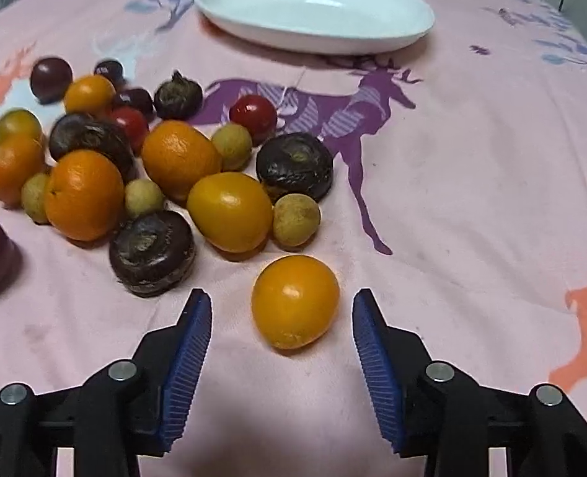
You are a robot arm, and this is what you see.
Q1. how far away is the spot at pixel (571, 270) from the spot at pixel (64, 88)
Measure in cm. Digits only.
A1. 38.9

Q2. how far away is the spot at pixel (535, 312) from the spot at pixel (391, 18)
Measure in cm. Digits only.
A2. 34.5

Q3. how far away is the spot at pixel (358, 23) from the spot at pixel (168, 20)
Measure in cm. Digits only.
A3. 20.7

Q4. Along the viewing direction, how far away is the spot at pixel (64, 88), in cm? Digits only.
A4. 25.4

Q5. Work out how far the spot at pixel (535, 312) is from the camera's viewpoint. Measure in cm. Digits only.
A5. 17.0

